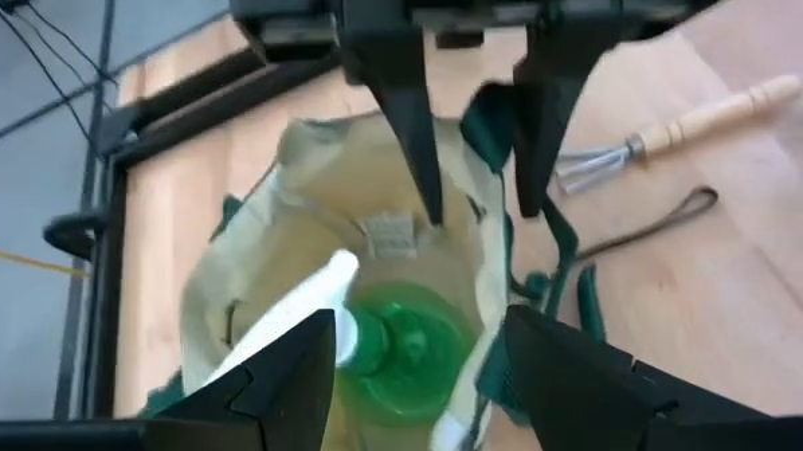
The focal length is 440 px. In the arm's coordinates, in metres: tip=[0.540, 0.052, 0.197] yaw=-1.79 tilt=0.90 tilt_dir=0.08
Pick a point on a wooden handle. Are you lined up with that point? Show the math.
Wooden handle: pixel (768, 94)
Where the gripper would land if lowered vertically: (504, 415)
Error right in the picture ≈ 0.192 m
Error up in the picture ≈ 0.181 m
Picture right, in the arm's axes = (cos(yaw), sin(yaw)) = (cos(-1.79), sin(-1.79)) = (-0.217, -0.976)
Picture up, in the arm's axes = (-sin(yaw), cos(yaw)) = (0.976, -0.217)
Move = error right · picture right + error up · picture up = 0.192 · (-0.217, -0.976) + 0.181 · (0.976, -0.217) = (0.135, -0.227) m
Goal = tip + move = (0.540, 0.052) + (0.135, -0.227) = (0.675, -0.175) m
Distance to move = √(0.135² + (-0.227)²) = 0.264 m
Lined up (within 0.02 m)? 0.264 ≥ 0.02, so no
